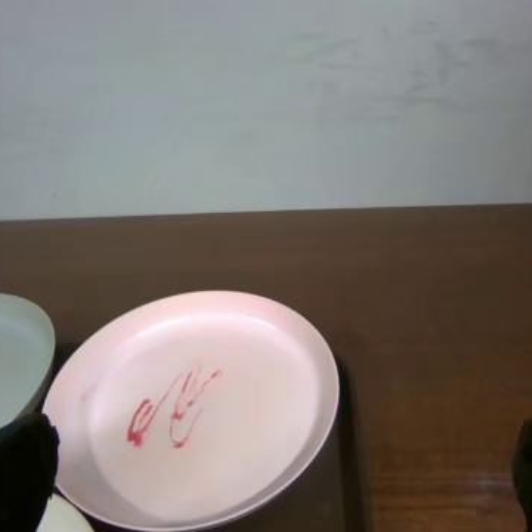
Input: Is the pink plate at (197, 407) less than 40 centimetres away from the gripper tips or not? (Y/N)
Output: Y.
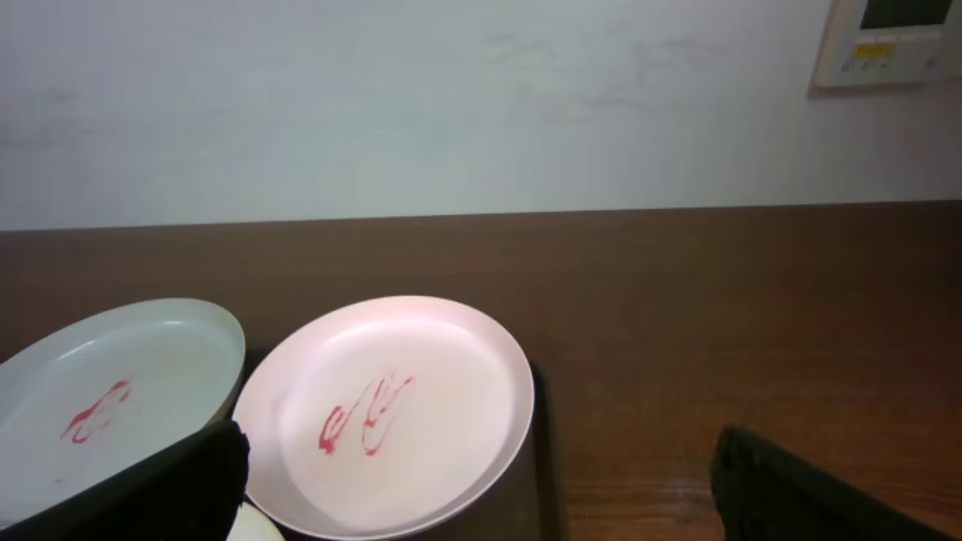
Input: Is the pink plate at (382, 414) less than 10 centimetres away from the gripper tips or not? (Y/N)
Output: N.
